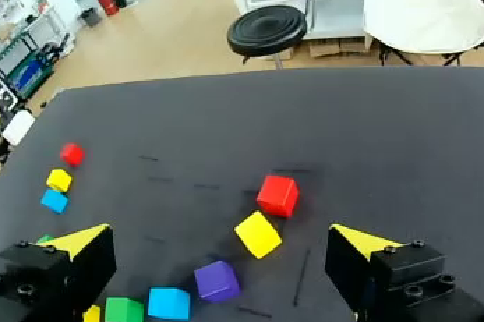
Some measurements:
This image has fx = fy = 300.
(1) What's the red cube at x=279, y=193's width?
A: 1.0 in
B: 1.5 in
C: 0.7 in
Solution: B
(2) Taking depth into account, what's the distance between the purple cube at x=216, y=282 and the blue cube at x=170, y=303?
A: 2.1 in
B: 1.4 in
Solution: A
(3) What's the camera depth reading for the red cube at x=279, y=193?
A: 4.1 in
B: 11.1 in
C: 18.2 in
D: 6.7 in
Solution: B
